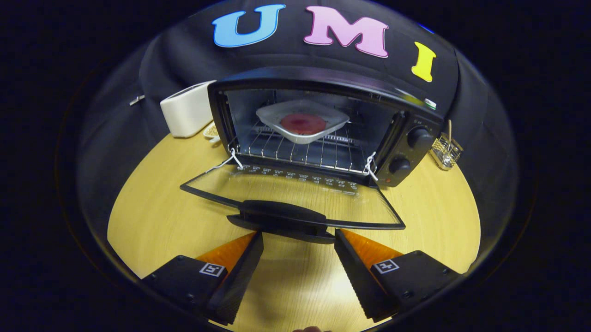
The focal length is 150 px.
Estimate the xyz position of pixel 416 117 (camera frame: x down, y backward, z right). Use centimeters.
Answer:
(-8.0, -13.8, 15.1)

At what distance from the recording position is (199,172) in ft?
0.869

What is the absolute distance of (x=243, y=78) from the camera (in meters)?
0.144

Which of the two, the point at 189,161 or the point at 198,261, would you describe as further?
the point at 189,161

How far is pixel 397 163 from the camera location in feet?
0.631

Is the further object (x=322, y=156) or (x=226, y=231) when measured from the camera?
(x=322, y=156)

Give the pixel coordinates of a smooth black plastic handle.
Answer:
[284,214]

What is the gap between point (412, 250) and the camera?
16.2cm

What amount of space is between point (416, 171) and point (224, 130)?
44.5 centimetres

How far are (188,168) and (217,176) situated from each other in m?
0.095

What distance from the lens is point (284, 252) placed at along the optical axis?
17.1 cm

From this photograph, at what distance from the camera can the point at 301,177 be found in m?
0.271

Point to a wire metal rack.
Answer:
[300,154]

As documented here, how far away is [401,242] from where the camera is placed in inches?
7.06

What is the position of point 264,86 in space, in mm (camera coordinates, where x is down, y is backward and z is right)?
(-115, -146, -40)

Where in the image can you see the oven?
(323, 133)

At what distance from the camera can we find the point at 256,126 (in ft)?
0.959

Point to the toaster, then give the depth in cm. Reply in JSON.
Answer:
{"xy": [187, 110], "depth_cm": 29.7}

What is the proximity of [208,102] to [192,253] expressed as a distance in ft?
1.522

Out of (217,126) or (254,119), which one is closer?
(217,126)

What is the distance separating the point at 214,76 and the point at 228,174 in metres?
0.575

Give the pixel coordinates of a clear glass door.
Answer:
(295,196)

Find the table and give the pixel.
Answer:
[152, 216]
